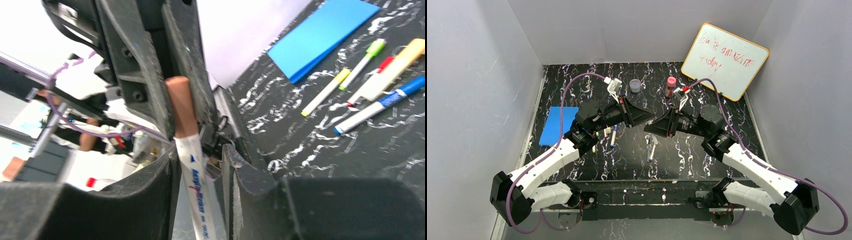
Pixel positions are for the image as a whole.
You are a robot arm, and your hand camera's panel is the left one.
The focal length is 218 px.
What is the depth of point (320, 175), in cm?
38.2
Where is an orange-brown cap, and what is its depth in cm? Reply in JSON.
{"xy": [179, 104], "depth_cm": 10.3}
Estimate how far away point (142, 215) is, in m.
0.06
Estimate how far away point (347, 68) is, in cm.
43.9
